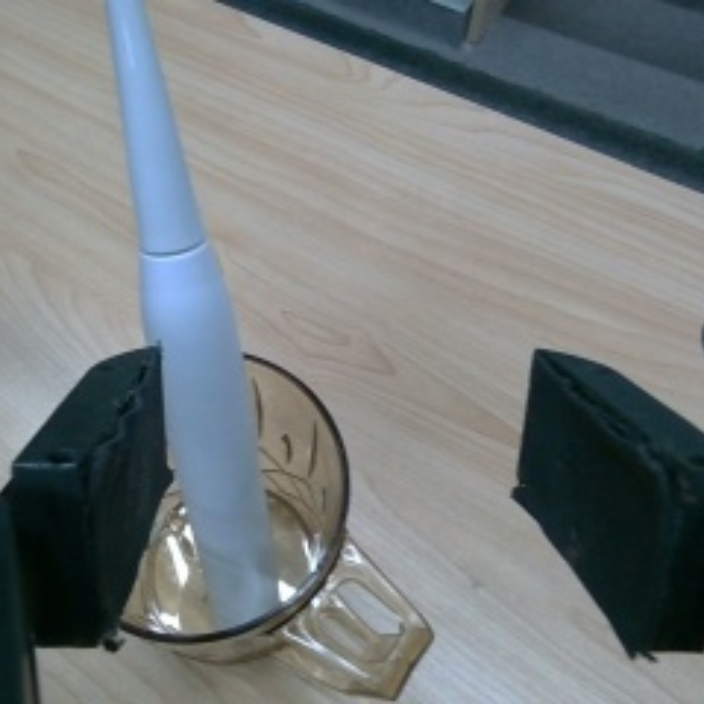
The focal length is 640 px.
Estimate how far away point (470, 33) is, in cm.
132.5
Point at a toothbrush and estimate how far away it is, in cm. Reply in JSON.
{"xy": [198, 382], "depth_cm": 15.7}
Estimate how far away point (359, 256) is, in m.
0.325
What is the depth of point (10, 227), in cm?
33.6
